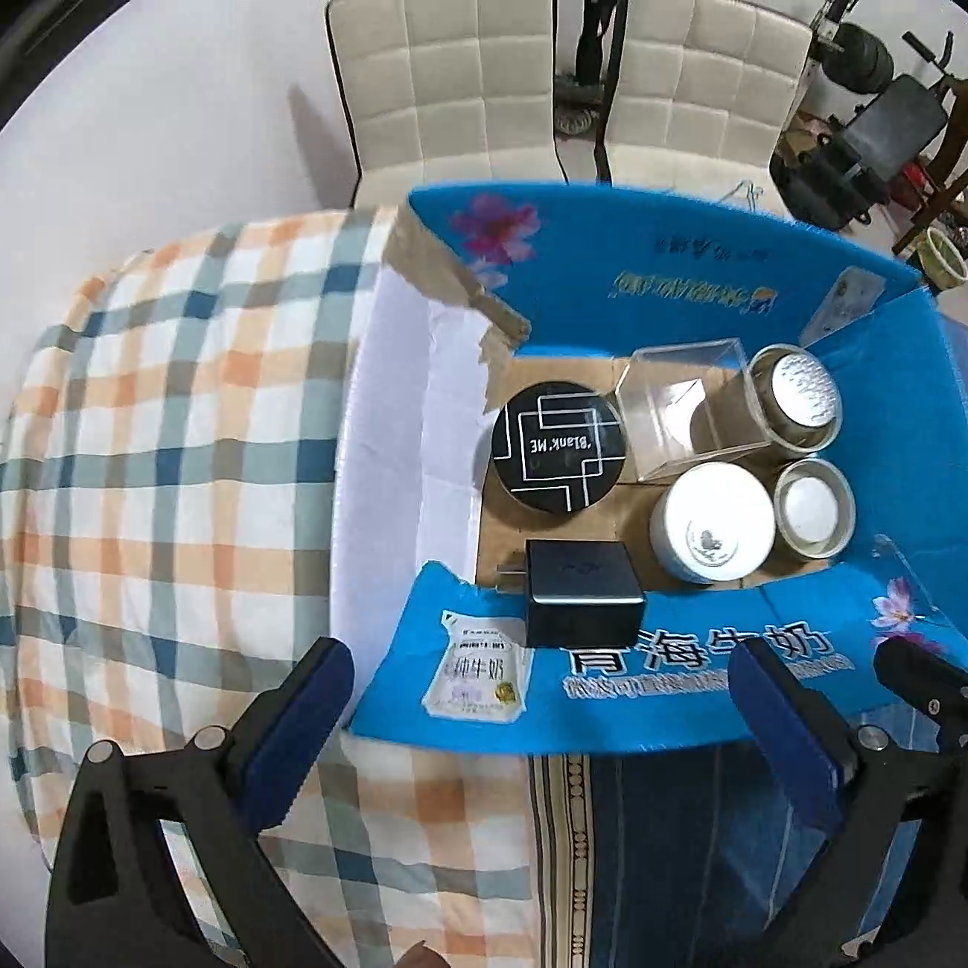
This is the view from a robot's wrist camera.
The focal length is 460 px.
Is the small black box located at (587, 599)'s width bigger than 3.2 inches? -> nope
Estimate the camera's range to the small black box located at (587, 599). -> 20.1 centimeters
